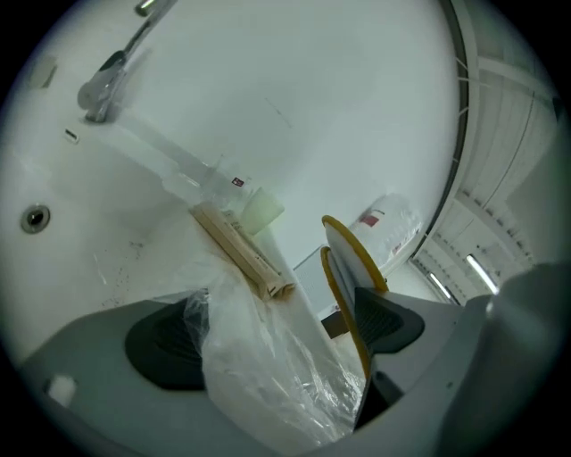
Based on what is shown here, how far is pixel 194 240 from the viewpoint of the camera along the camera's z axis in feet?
0.59

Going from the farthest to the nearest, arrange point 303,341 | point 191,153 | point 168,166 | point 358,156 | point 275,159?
1. point 358,156
2. point 275,159
3. point 191,153
4. point 168,166
5. point 303,341

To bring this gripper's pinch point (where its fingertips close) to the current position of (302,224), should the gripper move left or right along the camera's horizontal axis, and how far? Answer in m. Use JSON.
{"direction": "right", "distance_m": 0.067}

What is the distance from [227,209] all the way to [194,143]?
176 millimetres

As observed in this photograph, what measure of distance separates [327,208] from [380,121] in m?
0.40

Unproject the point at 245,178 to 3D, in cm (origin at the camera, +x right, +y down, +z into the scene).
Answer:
(-8.2, -9.8, 26.9)

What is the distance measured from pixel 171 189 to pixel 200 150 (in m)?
0.12

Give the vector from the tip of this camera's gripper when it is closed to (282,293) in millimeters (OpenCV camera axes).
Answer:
(-12, 65, 109)

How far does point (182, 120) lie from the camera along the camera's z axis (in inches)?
7.90

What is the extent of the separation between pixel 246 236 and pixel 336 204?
43.9 cm

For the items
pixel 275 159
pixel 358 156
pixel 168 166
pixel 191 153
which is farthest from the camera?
pixel 358 156

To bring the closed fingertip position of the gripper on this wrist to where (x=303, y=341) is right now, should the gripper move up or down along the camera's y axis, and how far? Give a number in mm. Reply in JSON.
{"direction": "down", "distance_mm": 118}

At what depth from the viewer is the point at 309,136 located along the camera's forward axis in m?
0.33

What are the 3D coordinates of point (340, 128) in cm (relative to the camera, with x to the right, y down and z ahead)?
(17.1, -30.0, 34.2)

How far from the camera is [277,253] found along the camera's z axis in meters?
0.30

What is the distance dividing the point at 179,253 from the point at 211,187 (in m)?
0.17

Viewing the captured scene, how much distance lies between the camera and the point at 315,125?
31.7cm

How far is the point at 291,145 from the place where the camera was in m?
0.33

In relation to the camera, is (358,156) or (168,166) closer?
(168,166)

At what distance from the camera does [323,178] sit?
44.6cm

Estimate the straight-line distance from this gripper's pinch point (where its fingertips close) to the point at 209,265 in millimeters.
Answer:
127

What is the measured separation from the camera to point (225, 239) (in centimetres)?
20.7

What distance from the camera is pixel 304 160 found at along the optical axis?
14.85 inches

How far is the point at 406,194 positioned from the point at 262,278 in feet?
3.63

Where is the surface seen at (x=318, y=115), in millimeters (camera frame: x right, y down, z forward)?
(91, -300, 300)

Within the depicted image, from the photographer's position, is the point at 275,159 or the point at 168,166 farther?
the point at 275,159

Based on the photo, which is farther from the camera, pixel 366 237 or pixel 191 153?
pixel 366 237
